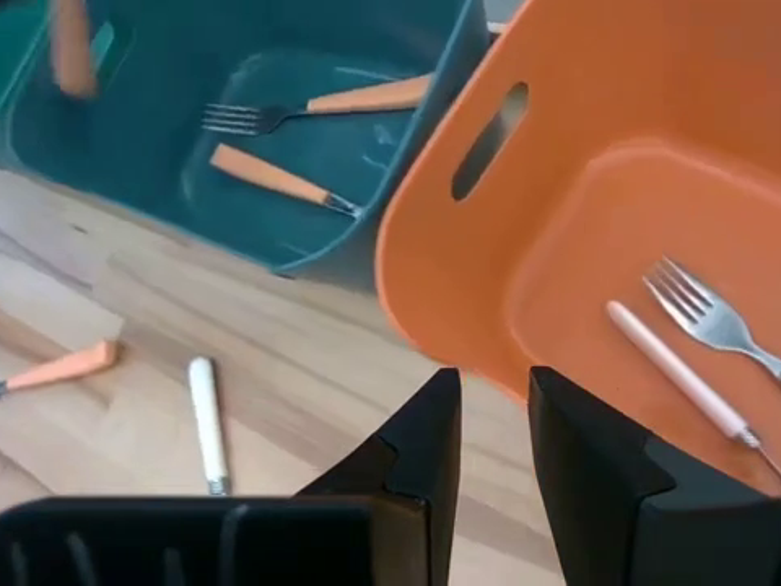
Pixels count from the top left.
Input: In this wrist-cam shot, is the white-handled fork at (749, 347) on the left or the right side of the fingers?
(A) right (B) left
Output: A
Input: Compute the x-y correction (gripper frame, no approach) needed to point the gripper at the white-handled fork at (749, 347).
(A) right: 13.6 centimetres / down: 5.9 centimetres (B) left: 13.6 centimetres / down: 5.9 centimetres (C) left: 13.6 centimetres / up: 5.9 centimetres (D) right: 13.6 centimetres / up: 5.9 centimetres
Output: A
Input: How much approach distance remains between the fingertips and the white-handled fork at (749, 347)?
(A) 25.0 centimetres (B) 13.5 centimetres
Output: B
